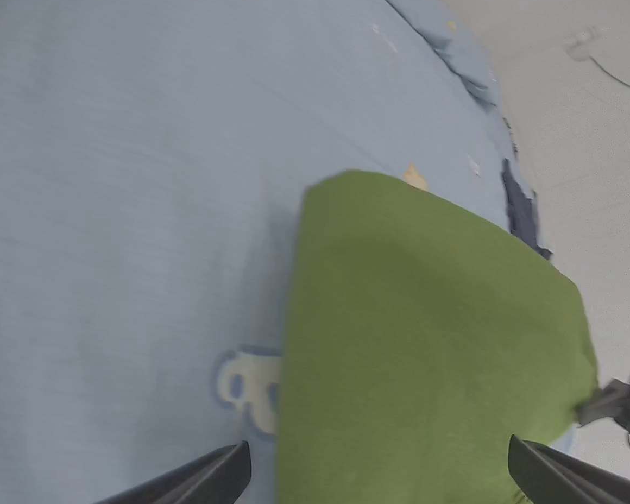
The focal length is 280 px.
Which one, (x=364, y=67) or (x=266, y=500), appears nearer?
(x=266, y=500)

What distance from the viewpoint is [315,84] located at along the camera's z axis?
19.1cm

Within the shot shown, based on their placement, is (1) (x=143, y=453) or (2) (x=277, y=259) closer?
(1) (x=143, y=453)

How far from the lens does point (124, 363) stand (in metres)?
0.078

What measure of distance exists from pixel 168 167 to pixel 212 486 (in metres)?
0.111

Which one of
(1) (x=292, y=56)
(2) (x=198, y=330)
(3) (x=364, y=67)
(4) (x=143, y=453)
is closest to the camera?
(4) (x=143, y=453)

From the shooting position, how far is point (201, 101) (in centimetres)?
12.9

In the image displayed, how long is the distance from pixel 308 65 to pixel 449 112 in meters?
0.313

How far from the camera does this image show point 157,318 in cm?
8.9

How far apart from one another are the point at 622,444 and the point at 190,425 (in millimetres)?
961

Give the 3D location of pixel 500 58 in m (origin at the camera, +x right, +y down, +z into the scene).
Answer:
(0.823, -0.996, 1.071)

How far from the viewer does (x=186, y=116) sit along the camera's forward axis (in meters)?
0.122

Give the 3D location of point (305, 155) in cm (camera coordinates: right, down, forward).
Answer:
(-0.6, -5.4, 16.0)

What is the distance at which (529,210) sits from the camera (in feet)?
1.901

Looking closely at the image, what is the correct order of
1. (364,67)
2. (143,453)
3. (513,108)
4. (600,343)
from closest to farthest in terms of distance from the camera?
1. (143,453)
2. (364,67)
3. (600,343)
4. (513,108)

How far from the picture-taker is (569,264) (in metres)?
0.620

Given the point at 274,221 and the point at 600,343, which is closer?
the point at 274,221

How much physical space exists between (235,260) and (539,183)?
1.036 meters

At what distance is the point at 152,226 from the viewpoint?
9.9 cm

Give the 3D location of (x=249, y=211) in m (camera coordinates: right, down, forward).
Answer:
(-0.029, -0.018, 0.126)

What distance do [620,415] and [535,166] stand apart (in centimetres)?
96.4

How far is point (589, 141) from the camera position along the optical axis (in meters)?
0.633

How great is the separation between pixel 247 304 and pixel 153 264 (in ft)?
0.123
